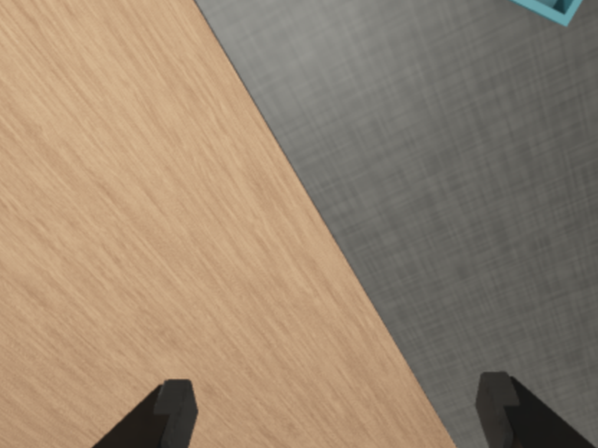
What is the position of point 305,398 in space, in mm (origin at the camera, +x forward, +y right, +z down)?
(1989, 31, 721)

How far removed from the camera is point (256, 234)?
1.581 m

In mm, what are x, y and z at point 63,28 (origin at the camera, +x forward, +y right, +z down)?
(1271, -580, -487)

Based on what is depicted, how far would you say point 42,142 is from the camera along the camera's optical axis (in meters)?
1.428

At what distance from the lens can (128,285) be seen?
168.5cm

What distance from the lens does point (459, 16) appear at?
14.44 inches

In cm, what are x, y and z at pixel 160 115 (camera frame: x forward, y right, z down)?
(138.3, -37.9, -29.8)

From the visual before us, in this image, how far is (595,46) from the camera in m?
0.376

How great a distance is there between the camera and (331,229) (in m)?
0.465

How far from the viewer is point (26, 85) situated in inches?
52.99

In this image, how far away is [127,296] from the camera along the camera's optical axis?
1.711 metres

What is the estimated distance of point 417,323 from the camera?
1.731ft
